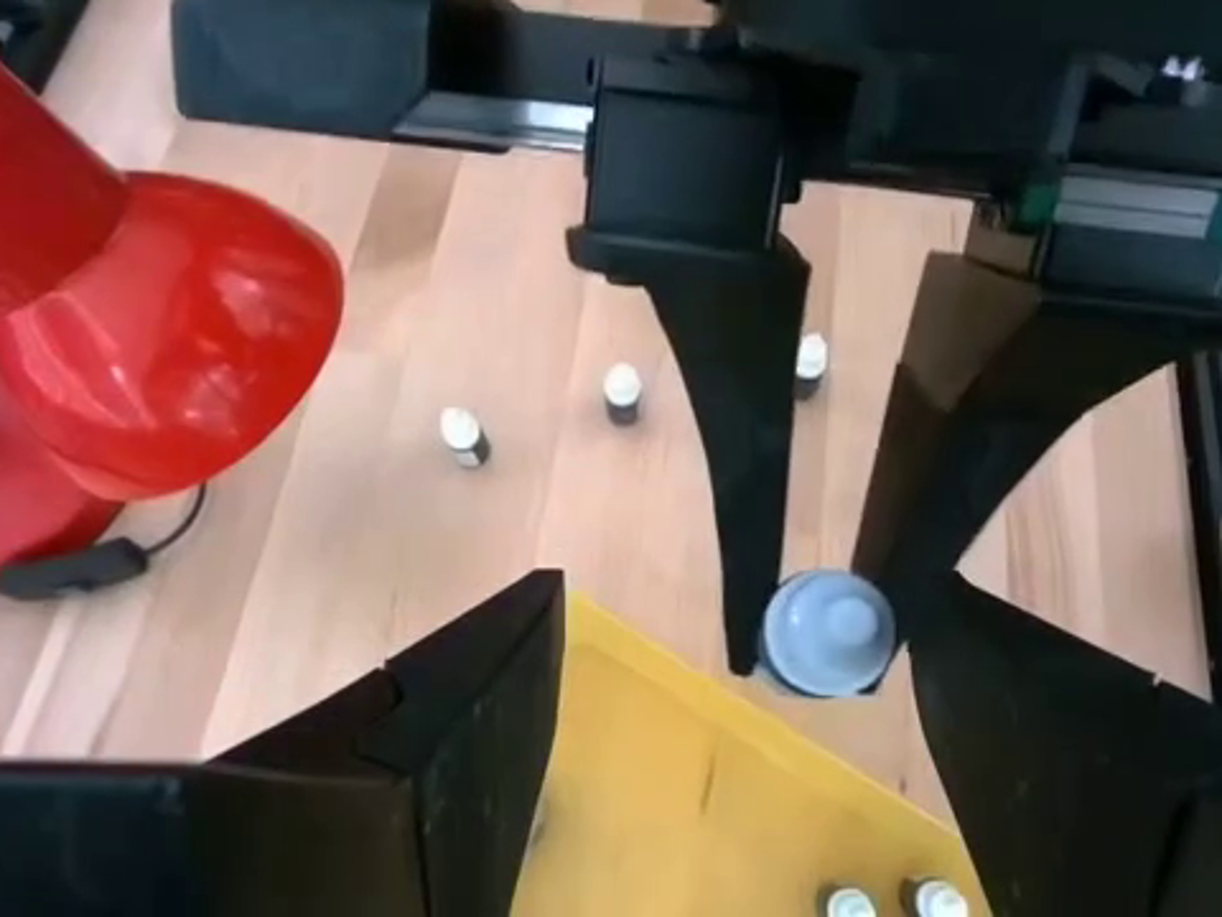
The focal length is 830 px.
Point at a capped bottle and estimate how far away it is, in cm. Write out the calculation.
Pixel: (828, 630)
Edges: (828, 569), (828, 696)
Size in the image = 696 - 569 = 127 px
Actual size ≈ 1.8 cm
Depth = focal length · actual size / size in the image = 830 · 1.8 / 127 = 11.8 cm
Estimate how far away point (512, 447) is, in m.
0.443
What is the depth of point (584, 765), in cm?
38.1
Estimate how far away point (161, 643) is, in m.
0.403
